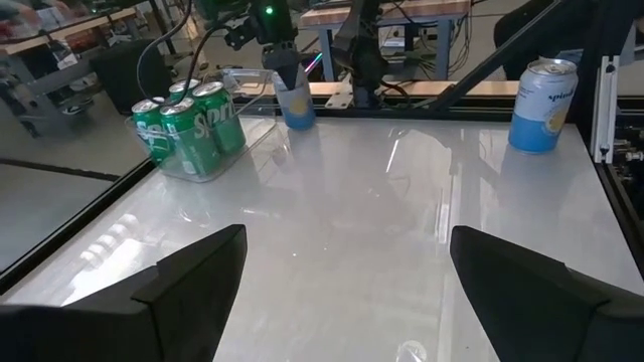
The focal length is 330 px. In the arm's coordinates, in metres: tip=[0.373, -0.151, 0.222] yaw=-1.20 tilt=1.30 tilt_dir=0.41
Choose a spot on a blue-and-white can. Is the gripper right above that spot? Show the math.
Blue-and-white can: at (548, 78)
Spot straight below the gripper: below the picture
Gap right in the picture ≈ 0.272 m
Gap up in the picture ≈ 0.344 m
Picture right, in the arm's axes = (cos(yaw), sin(yaw)) = (cos(-1.20), sin(-1.20)) = (0.362, -0.932)
Picture up, in the arm's axes = (-sin(yaw), cos(yaw)) = (0.932, 0.362)
Move = gap right × picture right + gap up × picture up = 0.272 × (0.362, -0.932) + 0.344 × (0.932, 0.362) = (0.419, -0.129) m
Goal = tip + move = (0.373, -0.151) + (0.419, -0.129) = (0.792, -0.280) m
Length of the move = √(0.419² + (-0.129)²) = 0.438 m
Lined up (within 0.02 m)? 0.438 ≥ 0.02, so no
